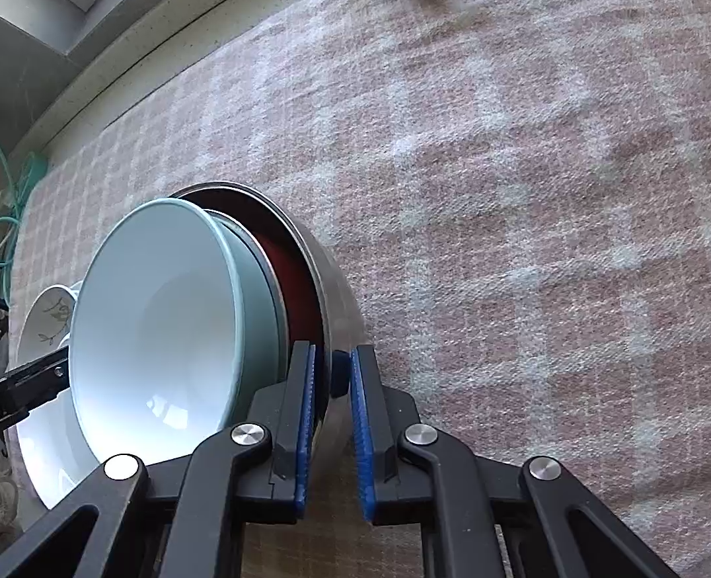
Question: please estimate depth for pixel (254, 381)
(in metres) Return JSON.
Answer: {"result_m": 0.118}

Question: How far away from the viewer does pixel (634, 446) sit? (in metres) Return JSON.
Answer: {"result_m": 0.134}

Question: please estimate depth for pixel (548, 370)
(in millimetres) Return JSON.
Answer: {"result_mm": 157}

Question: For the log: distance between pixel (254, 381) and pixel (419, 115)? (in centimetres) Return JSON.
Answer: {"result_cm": 15.9}

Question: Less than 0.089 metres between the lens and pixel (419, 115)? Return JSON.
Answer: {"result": false}

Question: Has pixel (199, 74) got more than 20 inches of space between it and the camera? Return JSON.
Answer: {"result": false}

